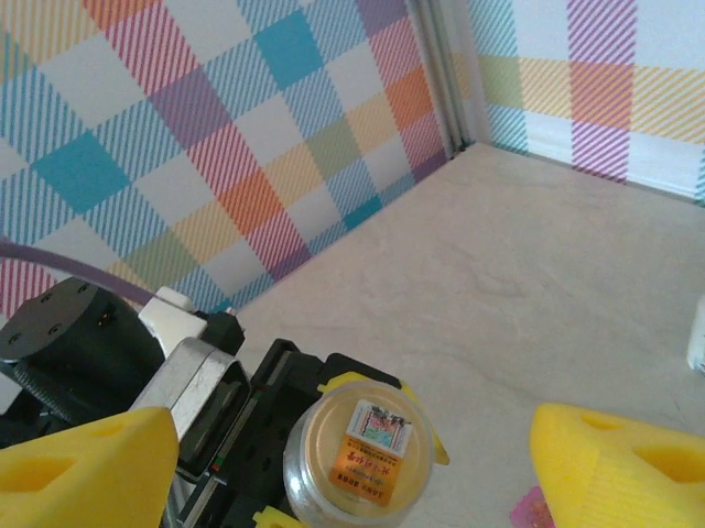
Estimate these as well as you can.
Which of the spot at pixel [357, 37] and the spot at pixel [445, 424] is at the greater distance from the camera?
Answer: The spot at pixel [357, 37].
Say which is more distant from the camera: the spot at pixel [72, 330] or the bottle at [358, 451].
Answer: The spot at pixel [72, 330].
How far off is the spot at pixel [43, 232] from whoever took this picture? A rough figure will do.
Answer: 60 centimetres.
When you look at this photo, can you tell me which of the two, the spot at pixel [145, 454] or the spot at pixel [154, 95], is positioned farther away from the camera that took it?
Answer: The spot at pixel [154, 95].
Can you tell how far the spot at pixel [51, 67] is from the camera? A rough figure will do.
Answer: 52 centimetres.
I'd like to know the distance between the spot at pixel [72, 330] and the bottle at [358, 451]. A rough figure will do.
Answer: 15 centimetres.
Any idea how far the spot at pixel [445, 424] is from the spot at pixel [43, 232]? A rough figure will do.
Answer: 59 centimetres.
